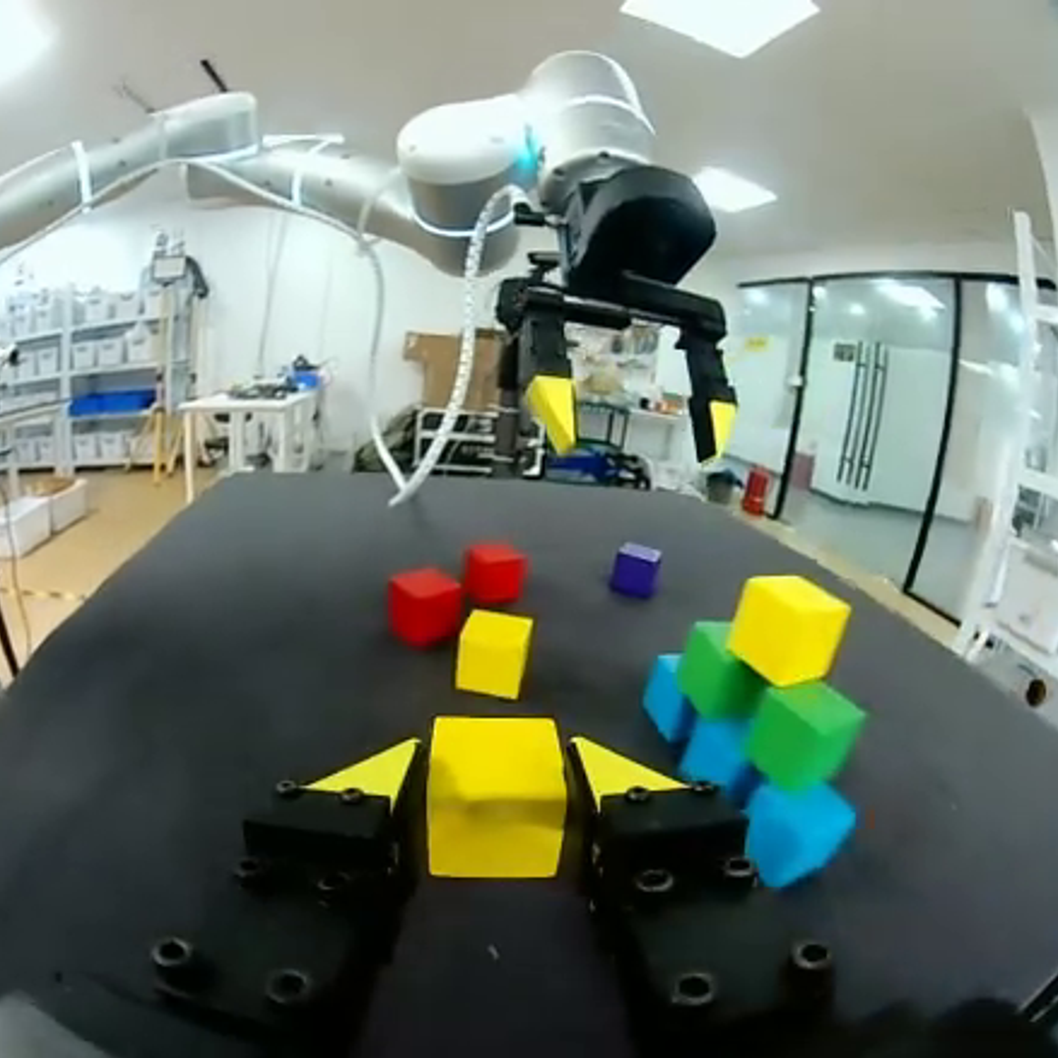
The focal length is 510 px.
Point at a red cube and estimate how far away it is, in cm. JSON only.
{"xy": [420, 596], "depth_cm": 26.5}
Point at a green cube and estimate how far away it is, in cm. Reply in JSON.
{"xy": [806, 729], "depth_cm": 13.9}
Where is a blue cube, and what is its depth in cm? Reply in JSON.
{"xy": [801, 830], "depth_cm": 13.0}
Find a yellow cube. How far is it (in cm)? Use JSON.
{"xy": [791, 625], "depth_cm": 15.1}
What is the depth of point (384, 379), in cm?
400.3
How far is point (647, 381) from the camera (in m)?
4.501
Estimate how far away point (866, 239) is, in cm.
271.8
